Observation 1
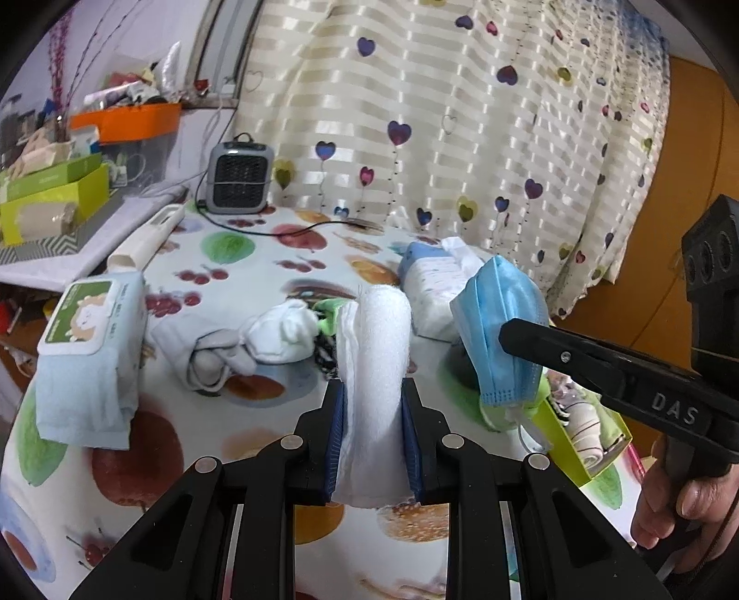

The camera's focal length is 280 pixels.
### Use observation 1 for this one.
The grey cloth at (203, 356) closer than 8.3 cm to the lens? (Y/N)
N

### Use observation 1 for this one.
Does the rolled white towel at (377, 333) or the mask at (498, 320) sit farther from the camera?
the mask

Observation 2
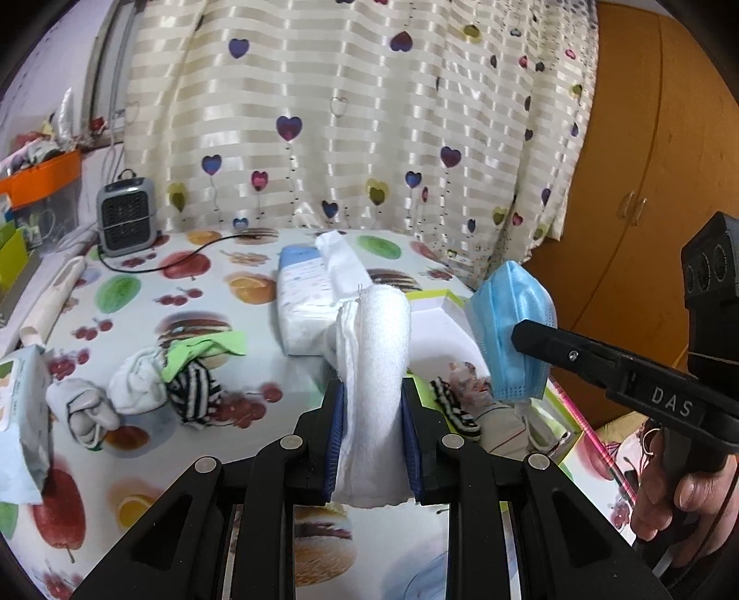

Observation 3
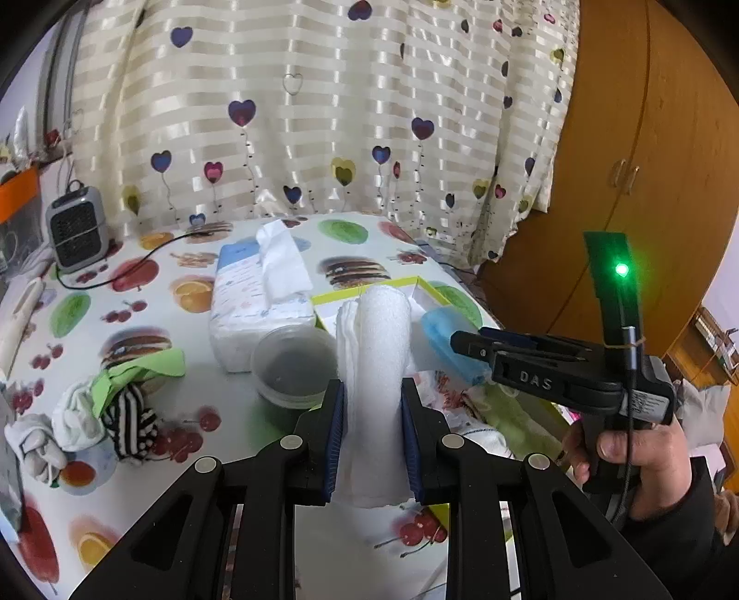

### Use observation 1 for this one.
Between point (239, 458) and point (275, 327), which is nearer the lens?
point (239, 458)

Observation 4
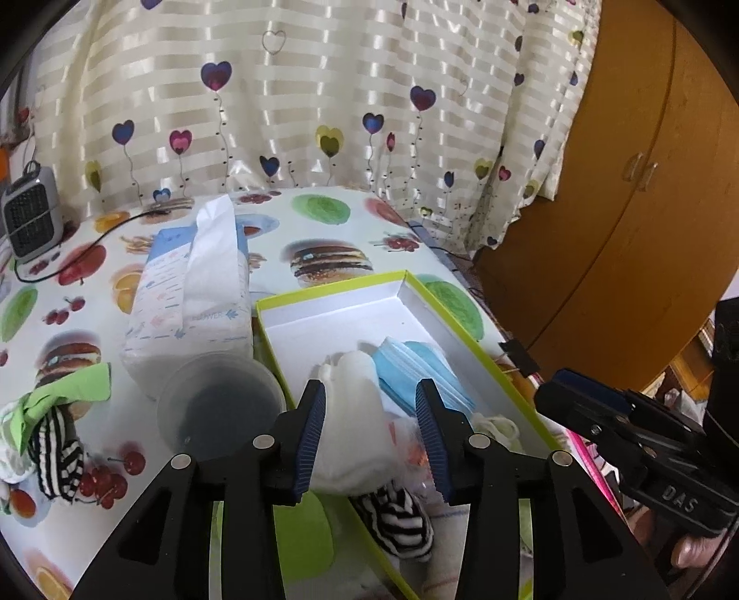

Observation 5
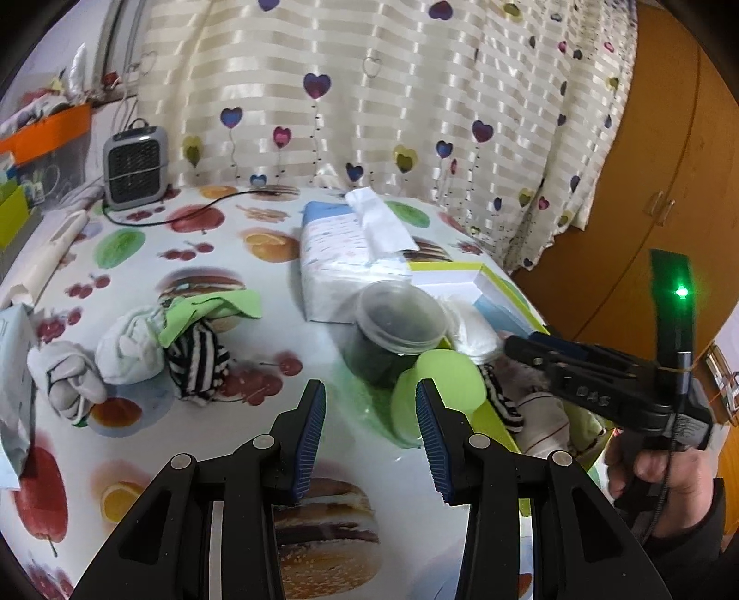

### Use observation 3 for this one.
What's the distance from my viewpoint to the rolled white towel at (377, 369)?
11.3 cm

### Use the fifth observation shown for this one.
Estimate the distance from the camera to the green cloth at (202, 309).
17.5 cm

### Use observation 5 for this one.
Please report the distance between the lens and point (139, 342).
14.6 cm

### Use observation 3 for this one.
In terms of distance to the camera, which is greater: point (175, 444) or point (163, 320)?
point (163, 320)

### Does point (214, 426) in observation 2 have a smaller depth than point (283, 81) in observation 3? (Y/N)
Y

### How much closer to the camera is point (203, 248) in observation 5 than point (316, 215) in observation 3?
24.2 cm

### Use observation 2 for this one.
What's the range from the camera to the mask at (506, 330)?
15.1 cm

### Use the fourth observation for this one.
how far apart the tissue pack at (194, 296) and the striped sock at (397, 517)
16.2 cm

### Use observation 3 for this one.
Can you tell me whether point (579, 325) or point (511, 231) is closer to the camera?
point (579, 325)

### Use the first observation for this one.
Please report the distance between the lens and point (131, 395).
14.6 cm

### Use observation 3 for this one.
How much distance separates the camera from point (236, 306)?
21.1 cm

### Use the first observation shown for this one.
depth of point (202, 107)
48.3 cm

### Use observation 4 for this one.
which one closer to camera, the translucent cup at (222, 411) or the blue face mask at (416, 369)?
the translucent cup

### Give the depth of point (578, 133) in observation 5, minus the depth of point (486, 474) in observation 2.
52.6 cm

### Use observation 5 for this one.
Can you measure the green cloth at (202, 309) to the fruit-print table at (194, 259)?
14.5 cm

